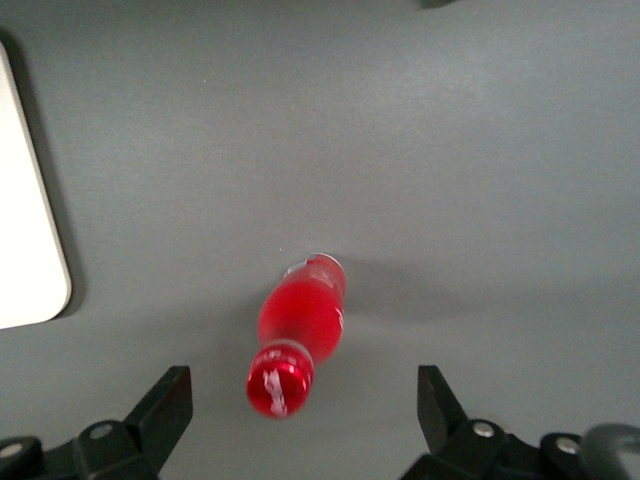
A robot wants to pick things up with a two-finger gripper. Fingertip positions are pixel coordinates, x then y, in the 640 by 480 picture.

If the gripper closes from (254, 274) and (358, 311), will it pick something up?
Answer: No

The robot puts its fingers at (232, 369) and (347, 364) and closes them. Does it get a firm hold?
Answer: Yes

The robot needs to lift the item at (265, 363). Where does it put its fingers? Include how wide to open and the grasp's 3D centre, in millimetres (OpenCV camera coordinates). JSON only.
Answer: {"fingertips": [[236, 338], [338, 370]], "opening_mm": 47, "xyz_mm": [-16, 50, 170]}

